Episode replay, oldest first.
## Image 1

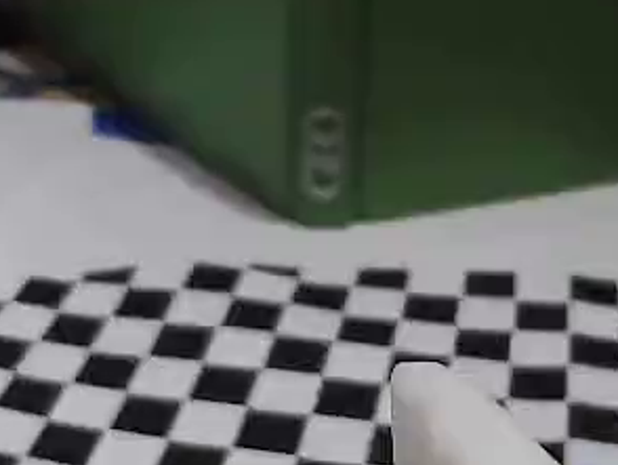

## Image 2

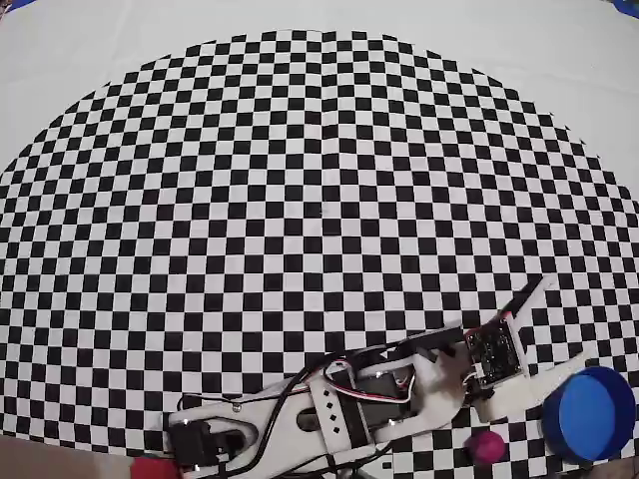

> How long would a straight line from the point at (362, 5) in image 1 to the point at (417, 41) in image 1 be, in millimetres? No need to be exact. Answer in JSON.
{"estimate_mm": 27}
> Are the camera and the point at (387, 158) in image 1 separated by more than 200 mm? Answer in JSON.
{"estimate": true}
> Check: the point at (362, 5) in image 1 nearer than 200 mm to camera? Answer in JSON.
{"estimate": false}
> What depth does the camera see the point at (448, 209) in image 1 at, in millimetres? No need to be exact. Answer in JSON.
{"estimate_mm": 482}
